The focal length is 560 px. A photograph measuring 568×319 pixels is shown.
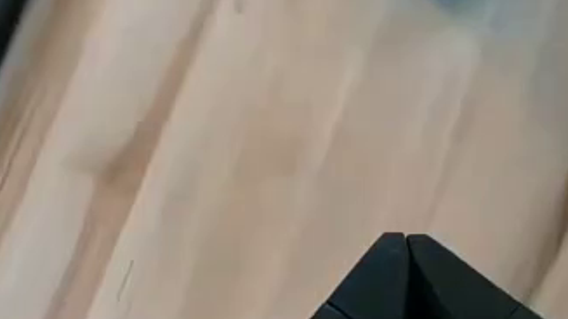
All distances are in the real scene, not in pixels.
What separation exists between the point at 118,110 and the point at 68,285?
99 mm

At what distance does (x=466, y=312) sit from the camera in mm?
70

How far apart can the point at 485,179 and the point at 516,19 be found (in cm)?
9.6

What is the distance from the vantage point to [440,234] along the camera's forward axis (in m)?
0.31

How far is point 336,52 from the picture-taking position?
0.32 meters

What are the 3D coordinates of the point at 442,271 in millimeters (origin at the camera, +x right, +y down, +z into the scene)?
(24, 17, 84)

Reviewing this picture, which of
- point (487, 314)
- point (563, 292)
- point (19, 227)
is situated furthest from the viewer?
point (19, 227)

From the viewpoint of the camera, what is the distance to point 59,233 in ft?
1.06

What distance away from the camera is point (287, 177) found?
318 millimetres

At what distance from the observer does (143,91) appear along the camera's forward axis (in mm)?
326

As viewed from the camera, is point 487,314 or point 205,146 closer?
point 487,314

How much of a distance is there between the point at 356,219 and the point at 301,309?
59 millimetres

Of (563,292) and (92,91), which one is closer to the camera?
(563,292)

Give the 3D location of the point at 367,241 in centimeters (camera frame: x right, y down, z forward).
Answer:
(4.8, 4.6, 31.3)

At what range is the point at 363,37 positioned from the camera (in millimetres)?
320

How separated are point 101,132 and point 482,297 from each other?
0.932 ft

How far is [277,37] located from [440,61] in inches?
3.72

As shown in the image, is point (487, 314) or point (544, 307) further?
point (544, 307)

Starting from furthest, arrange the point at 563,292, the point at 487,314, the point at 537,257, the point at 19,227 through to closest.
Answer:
1. the point at 19,227
2. the point at 537,257
3. the point at 563,292
4. the point at 487,314

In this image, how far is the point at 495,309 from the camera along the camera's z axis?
6.9 centimetres

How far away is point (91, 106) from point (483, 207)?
0.23m

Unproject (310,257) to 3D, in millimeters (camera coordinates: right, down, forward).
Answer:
(16, 55, 315)

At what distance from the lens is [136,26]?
0.33 metres
